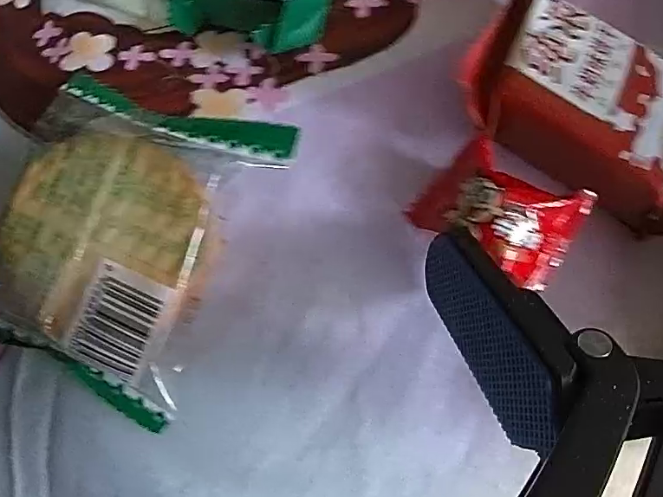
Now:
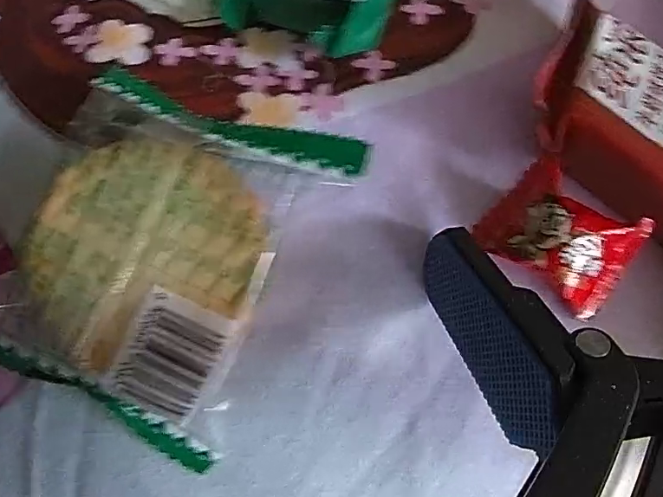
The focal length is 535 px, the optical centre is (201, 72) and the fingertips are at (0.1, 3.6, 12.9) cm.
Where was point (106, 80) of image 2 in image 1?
[70, 85]
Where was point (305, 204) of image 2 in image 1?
[244, 186]
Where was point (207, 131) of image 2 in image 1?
[156, 124]
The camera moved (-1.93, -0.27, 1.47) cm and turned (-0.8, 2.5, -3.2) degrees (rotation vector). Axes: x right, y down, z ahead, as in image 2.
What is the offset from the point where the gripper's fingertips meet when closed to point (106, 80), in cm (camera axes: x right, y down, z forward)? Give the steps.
In image 1: (70, 85)
Lens distortion: small
Without the rotation = (70, 85) rotated by (0.8, -2.5, 3.2) degrees = (45, 70)
Disparity in x = 45 - 106 = -61 px
Pixels from centre = 45 - 201 = -156 px
Depth = (focal length * move right - pixels from centre * move ahead) / disparity = (535 * (-1.93) - (-156) * 1.47) / (-61) = (-1032.55 - (-229.32)) / (-61) = -803.23 / (-61) = 13.2 cm
Right of the camera = (x - centre x) * depth / focal length = (106 - 201) * 13.2 / 535 = -2.3 cm
Down from the camera = (y - centre y) * depth / focal length = (80 - 72) * 13.2 / 535 = 0.2 cm
From the fingertips = (right, down, depth) - fingertips = (-2.3, 0.2, 13.2) - (0.1, 3.6, 12.9) = (-2.4, -3.4, 0.3) cm
Between the fingers? no
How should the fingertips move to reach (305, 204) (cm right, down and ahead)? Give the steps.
In image 1: (244, 186)
Lens distortion: small
Without the rotation = (244, 186) rotated by (0.8, -2.5, 3.2) degrees = (214, 180)
Disparity in x = 214 - 305 = -91 px
Pixels from centre = 214 - 201 = 13 px
Depth = (focal length * move right - pixels from centre * move ahead) / disparity = (535 * (-1.93) - 13 * 1.47) / (-91) = (-1032.55 - 19.11) / (-91) = -1051.66 / (-91) = 11.6 cm
Right of the camera = (x - centre x) * depth / focal length = (305 - 201) * 11.6 / 535 = 2.3 cm
Down from the camera = (y - centre y) * depth / focal length = (204 - 72) * 11.6 / 535 = 2.9 cm
From the fingertips = (right, down, depth) - fingertips = (2.3, 2.9, 11.6) - (0.1, 3.6, 12.9) = (2.2, -0.7, -1.3) cm
Between the fingers? maybe
